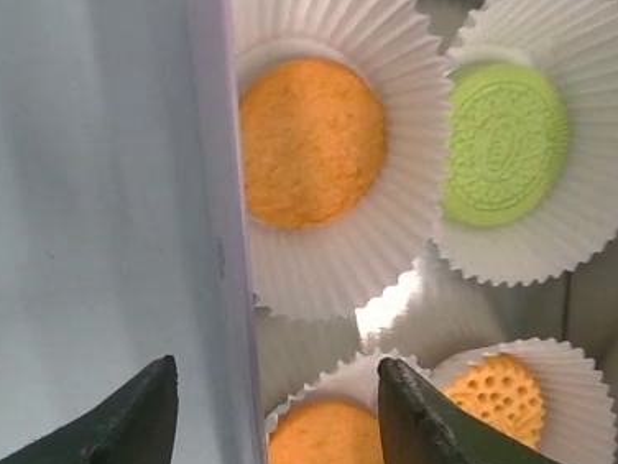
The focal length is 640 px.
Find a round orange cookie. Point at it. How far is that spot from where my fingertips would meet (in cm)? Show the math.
Where the fingertips would meet: pixel (275, 369), depth ≈ 14.9 cm
Round orange cookie: pixel (313, 116), depth ≈ 16.0 cm
Forward = object depth - fingertip depth = 16.0 - 14.9 = 1.1 cm
Right of the fingertips ≈ 0.9 cm
Down from the fingertips ≈ -6.2 cm
Total distance = √(forward² + right² + down²) = √(1.1² + 0.9² + (-6.2)²) = 6.4 cm
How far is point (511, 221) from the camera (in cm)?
19.0
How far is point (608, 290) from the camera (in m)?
0.191
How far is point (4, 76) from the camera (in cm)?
15.1
